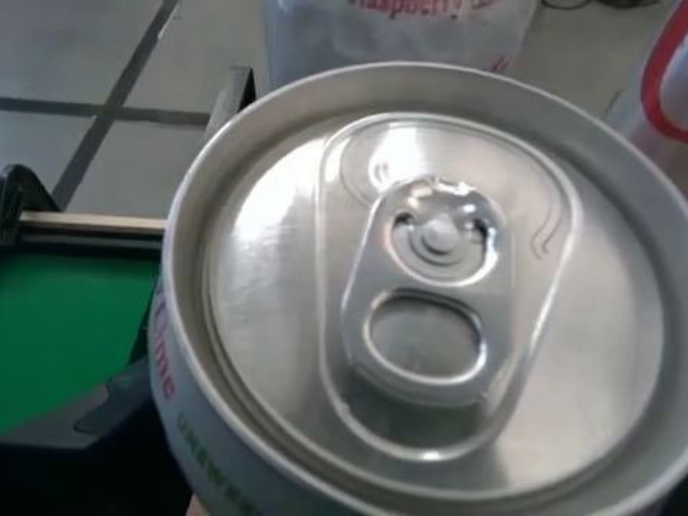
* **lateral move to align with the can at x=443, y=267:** right: 0.008 meters
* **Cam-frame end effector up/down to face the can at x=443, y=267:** up
